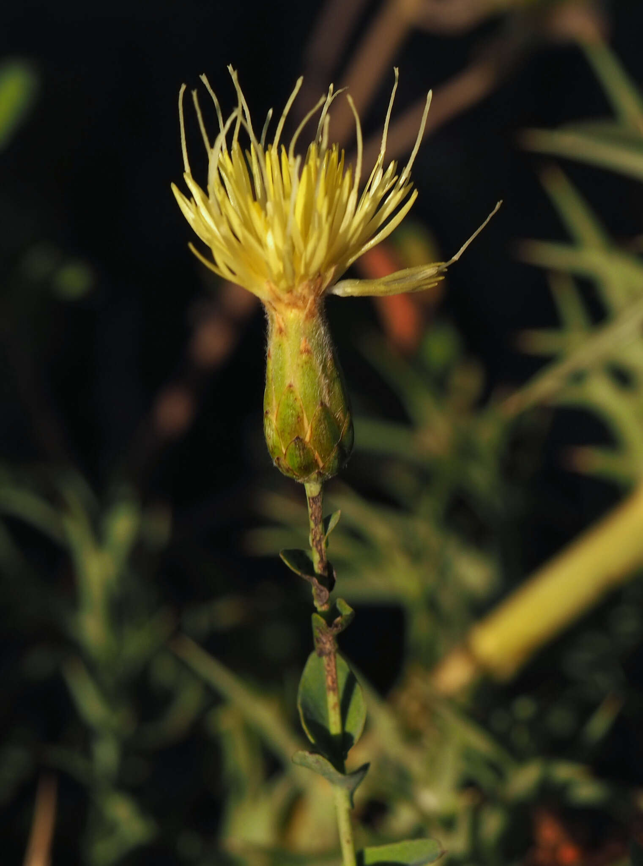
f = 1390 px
### I'd like the real length of the yellow flower head at 300,261, please.
41 mm

### How distant is the yellow flower head at 300,261 from the wilted petal at 405,275?
12 mm

### How wide does the hand have to open to take the yellow flower head at 300,261?
28 mm

### How long is the wilted petal from one end to the other?
20 mm

